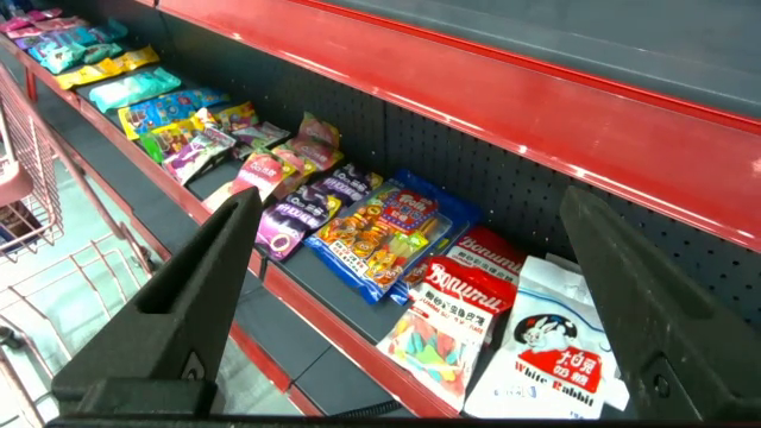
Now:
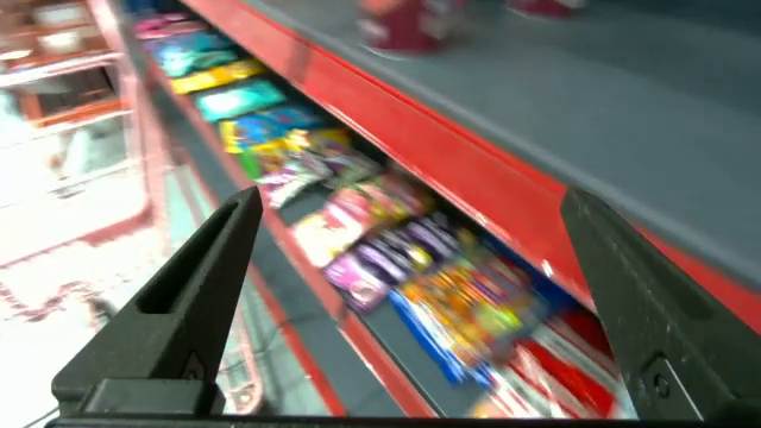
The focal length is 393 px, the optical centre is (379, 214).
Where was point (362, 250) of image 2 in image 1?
[275, 207]
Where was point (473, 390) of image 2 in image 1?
[395, 310]
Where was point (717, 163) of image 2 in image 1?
out of view
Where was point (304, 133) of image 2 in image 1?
[207, 112]
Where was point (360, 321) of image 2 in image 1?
[280, 269]
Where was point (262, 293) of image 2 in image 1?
hidden
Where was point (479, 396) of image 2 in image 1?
[401, 314]
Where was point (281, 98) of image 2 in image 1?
[177, 82]
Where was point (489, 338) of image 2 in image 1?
[403, 261]
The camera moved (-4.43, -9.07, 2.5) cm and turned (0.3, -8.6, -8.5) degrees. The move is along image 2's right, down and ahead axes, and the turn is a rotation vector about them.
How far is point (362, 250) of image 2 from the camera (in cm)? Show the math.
Match in image 1: (275, 207)
Lens distortion: small
With the camera's turn undone = (275, 207) rotated by (-0.3, 8.6, 8.5) degrees = (338, 199)
Parallax in y = 199 - 250 = -51 px
Pixels from centre = 199 - 214 = -15 px
Depth = (focal length · move down - pixels from centre · move ahead) / parallax = (393 · (-9.07) - (-15) · 2.5) / (-51) = (-3564.51 - (-37.5)) / (-51) = -3527.01 / (-51) = 69.2 cm
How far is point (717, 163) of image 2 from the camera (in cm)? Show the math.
Match in image 1: out of view, so can't triangulate
Estimated depth ≈ 19.6 cm
